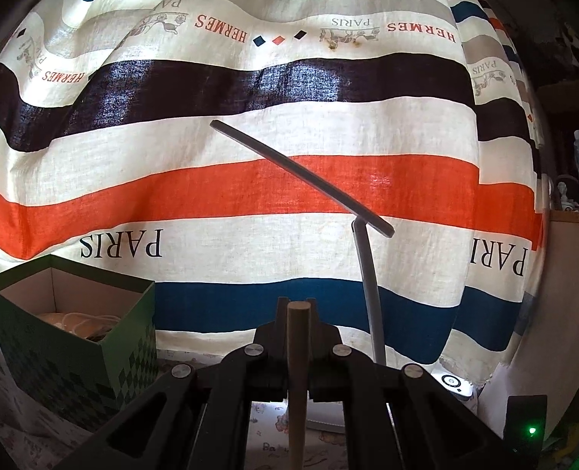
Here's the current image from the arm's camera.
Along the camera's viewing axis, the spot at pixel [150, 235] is 24.7cm out.
